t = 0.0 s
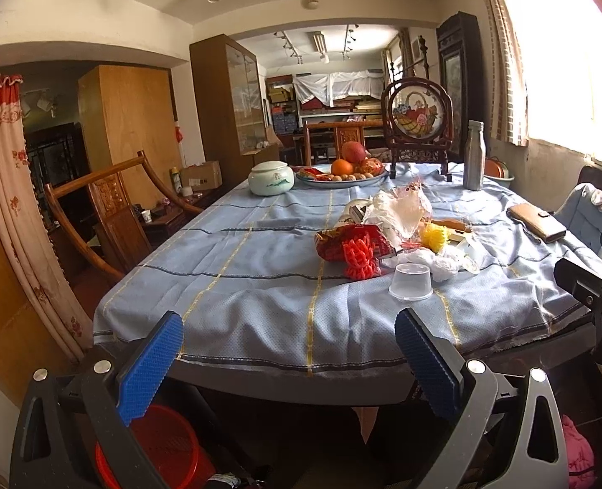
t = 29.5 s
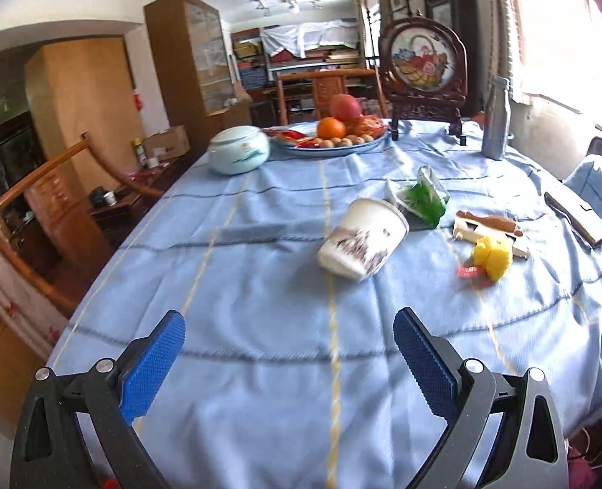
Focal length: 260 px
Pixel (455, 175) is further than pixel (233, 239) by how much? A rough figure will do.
The additional distance from the camera to pixel (455, 175), beyond pixel (233, 239), is 9 cm.
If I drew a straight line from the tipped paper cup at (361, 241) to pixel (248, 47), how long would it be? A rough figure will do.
A string stretched from the tipped paper cup at (361, 241) to pixel (248, 47) would measure 503 cm.
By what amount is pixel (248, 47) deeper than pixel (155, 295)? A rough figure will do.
The additional distance from the camera to pixel (248, 47), beyond pixel (155, 295), is 336 cm.
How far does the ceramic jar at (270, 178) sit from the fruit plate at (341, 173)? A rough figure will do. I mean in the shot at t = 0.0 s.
The fruit plate at (341, 173) and the ceramic jar at (270, 178) are 23 cm apart.
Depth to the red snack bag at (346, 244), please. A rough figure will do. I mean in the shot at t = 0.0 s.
The depth of the red snack bag at (346, 244) is 31 cm.
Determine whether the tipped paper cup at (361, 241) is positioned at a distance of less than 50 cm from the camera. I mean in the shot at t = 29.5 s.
yes
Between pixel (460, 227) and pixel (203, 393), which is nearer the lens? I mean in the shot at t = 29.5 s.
Of the two, pixel (203, 393) and pixel (460, 227), the one nearest the camera is pixel (203, 393).
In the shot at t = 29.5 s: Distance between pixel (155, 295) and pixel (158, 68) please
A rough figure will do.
A straight line from pixel (155, 295) to pixel (158, 68) would be 256 cm long.
